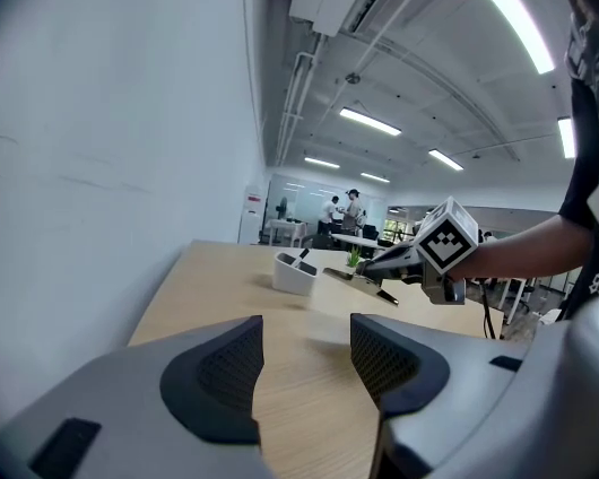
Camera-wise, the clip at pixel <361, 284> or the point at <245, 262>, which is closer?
clip at pixel <361, 284>

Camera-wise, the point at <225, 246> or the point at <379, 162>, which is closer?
point at <225, 246>

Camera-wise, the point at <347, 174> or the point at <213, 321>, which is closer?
point at <213, 321>

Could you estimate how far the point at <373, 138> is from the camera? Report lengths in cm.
424

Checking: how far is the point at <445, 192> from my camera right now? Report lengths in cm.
385

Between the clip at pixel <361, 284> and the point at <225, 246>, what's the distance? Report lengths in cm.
71

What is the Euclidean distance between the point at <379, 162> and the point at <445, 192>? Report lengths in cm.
227

